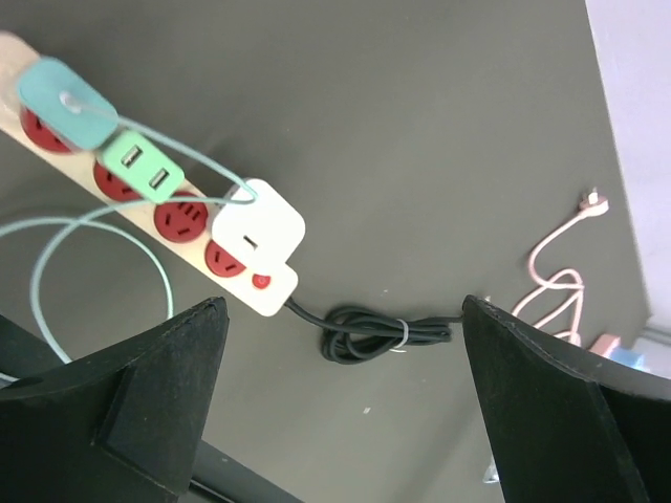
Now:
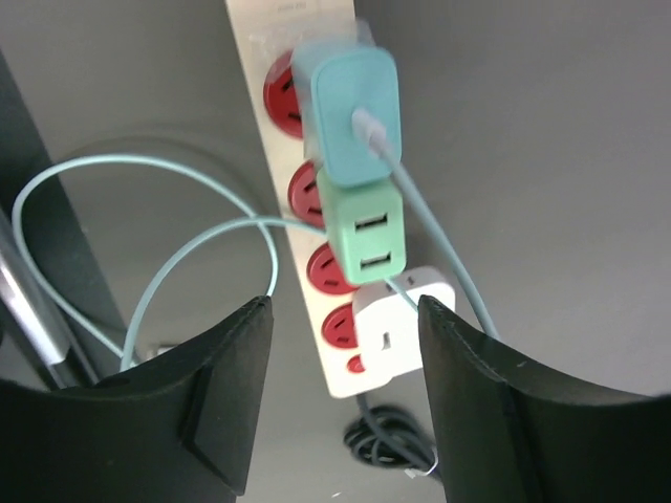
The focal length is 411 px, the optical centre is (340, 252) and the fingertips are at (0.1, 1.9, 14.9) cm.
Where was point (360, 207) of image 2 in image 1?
[117, 152]
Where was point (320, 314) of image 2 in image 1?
[199, 259]
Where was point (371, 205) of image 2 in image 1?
[123, 147]
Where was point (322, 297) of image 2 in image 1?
[188, 245]
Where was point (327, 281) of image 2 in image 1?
[180, 231]
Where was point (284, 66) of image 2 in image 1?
[24, 112]
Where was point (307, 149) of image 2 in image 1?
[81, 151]
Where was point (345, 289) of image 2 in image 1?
[198, 229]
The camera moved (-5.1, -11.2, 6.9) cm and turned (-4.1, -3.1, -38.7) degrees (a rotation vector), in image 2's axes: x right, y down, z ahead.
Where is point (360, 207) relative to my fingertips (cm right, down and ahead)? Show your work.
In image 1: (117, 152)
Lens distortion: small
Without the rotation = (117, 152) rotated by (4.1, 3.1, 38.7) degrees = (258, 12)
Shift in y = 12 - 207 = -195 px
Pixels from centre = 12 - 252 = -240 px
Depth = (focal length * move down - pixels from centre * move ahead) / shift = (411 * (-11.2) - (-240) * 6.9) / (-195) = (-4603.2 - (-1656)) / (-195) = -2947.2 / (-195) = 15.1 cm
Right of the camera = (x - centre x) * depth / focal length = (360 - 340) * 15.1 / 411 = 0.7 cm
Down from the camera = (y - centre y) * depth / focal length = (207 - 252) * 15.1 / 411 = -1.7 cm
From the fingertips = (right, down, depth) - fingertips = (0.7, -1.7, 15.1) - (0.1, 1.9, 14.9) = (0.6, -3.6, 0.2) cm
Between the fingers? no
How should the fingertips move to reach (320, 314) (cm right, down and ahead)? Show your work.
In image 1: (199, 259)
Lens distortion: small
Without the rotation = (199, 259) rotated by (4.1, 3.1, 38.7) degrees = (256, 150)
Shift in y = 150 - 314 = -164 px
Pixels from centre = 150 - 252 = -102 px
Depth = (focal length * move down - pixels from centre * move ahead) / shift = (411 * (-11.2) - (-102) * 6.9) / (-164) = (-4603.2 - (-703.8)) / (-164) = -3899.4 / (-164) = 23.8 cm
Right of the camera = (x - centre x) * depth / focal length = (320 - 340) * 23.8 / 411 = -1.2 cm
Down from the camera = (y - centre y) * depth / focal length = (314 - 252) * 23.8 / 411 = 3.6 cm
From the fingertips = (right, down, depth) - fingertips = (-1.2, 3.6, 23.8) - (0.1, 1.9, 14.9) = (-1.3, 1.7, 8.9) cm
Between the fingers? no
